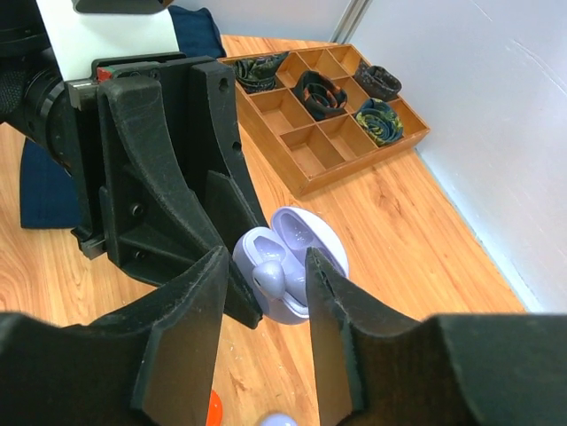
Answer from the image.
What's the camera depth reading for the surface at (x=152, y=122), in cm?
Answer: 13.8cm
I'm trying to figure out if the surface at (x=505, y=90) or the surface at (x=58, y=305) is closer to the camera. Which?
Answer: the surface at (x=58, y=305)
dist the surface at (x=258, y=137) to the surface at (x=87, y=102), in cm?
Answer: 41.5cm
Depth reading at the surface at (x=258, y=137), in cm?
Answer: 54.0cm
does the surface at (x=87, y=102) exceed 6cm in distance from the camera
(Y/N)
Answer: Y
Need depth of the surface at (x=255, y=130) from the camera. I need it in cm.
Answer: 54.1cm
